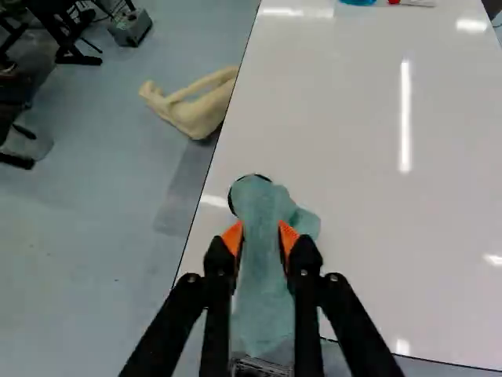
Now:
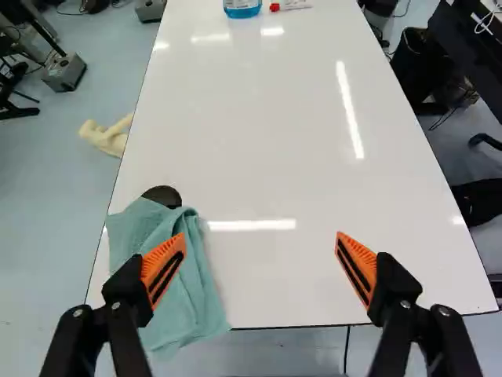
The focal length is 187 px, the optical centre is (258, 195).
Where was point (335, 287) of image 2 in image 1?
[435, 322]
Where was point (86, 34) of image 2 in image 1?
out of view
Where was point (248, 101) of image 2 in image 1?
[357, 101]
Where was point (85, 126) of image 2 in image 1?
[145, 87]
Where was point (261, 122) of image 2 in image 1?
[371, 128]
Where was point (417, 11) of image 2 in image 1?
out of view
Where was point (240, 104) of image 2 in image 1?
[348, 102]
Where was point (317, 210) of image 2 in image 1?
[426, 238]
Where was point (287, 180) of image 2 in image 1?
[396, 198]
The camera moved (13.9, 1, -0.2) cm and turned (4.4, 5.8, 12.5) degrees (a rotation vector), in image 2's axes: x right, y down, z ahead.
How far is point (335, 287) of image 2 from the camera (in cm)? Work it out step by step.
Match in image 1: (435, 322)
Lens distortion: too large to triangulate
Estimated depth ~ 25.3 cm
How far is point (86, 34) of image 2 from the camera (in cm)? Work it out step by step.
Match in image 1: out of view, so can't triangulate
Estimated depth ~ 208.6 cm
